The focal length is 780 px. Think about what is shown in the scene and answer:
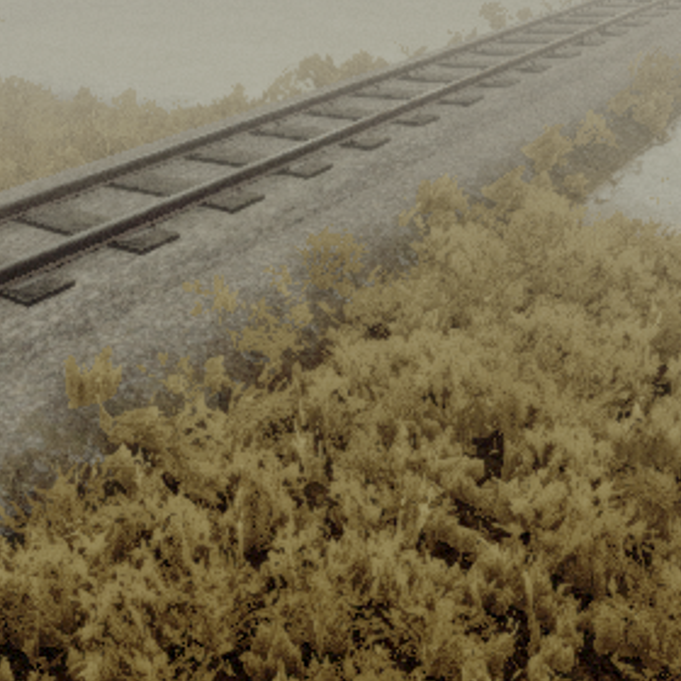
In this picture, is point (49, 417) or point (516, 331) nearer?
point (49, 417)

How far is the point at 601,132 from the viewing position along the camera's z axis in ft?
39.1

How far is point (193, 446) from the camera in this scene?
538cm

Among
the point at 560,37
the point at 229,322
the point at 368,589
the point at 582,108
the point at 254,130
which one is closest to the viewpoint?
the point at 368,589

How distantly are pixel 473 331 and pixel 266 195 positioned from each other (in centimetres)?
342

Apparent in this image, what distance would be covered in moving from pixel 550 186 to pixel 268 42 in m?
19.0

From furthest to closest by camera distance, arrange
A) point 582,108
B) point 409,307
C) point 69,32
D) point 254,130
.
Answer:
point 69,32 > point 582,108 > point 254,130 > point 409,307

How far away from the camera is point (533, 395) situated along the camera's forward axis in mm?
5765

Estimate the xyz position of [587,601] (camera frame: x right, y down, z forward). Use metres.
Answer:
(1.41, 1.55, 4.64)

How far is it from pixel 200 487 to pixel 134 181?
219 inches

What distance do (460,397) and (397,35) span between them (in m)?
25.0

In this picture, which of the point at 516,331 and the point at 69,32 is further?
the point at 69,32

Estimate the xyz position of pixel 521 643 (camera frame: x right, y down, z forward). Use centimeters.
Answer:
(99, 170, 434)

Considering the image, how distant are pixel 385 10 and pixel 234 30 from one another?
777 centimetres

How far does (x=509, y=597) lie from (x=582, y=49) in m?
14.7

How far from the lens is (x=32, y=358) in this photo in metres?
6.06

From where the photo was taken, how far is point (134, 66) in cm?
2287

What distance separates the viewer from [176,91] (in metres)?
19.2

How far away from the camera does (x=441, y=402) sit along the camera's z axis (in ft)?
20.1

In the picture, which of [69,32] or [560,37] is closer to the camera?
[560,37]

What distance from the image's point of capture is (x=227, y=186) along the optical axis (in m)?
9.16

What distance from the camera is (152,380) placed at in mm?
5929

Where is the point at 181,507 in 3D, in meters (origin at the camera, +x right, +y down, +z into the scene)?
(-0.95, 0.99, 4.41)
